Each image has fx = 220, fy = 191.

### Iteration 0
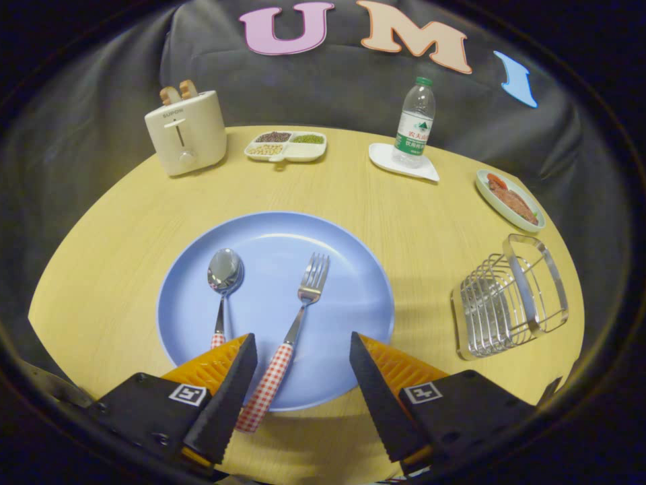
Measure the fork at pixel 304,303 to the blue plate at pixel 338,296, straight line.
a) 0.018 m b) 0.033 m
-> b
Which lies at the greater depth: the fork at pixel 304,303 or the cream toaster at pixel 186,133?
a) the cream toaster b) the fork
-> a
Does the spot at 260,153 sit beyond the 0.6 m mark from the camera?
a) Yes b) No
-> b

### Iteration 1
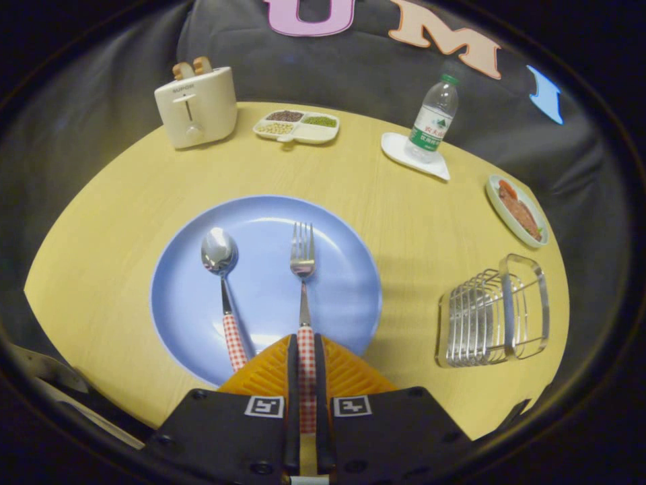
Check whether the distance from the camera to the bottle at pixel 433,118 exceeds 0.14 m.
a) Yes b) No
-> a
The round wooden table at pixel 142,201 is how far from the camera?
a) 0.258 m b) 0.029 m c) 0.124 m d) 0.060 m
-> a
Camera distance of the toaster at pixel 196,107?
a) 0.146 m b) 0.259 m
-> b

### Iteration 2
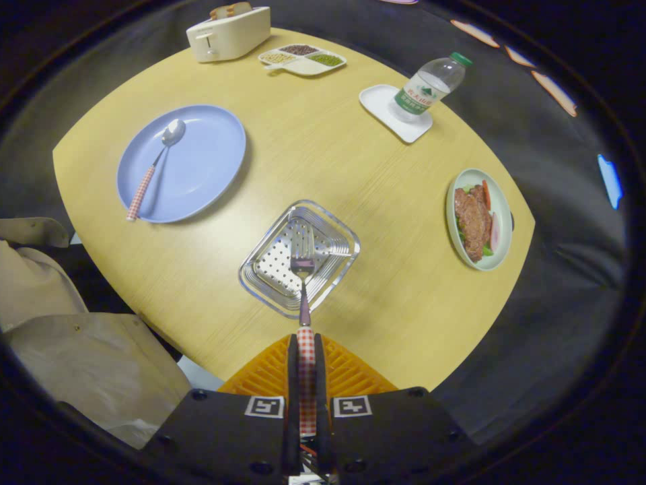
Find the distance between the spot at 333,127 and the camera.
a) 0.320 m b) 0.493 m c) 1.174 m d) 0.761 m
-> a
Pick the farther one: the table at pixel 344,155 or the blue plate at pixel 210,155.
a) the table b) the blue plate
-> a
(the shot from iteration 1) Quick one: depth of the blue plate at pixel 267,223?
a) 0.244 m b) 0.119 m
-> a
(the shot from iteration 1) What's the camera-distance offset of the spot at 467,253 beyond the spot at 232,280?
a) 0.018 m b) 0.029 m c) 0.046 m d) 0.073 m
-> d
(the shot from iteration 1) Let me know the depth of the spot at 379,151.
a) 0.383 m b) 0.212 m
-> a
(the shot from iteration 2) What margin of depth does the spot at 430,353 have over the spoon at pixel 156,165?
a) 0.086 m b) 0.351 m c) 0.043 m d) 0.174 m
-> a
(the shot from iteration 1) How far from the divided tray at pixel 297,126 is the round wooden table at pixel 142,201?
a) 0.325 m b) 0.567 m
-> a
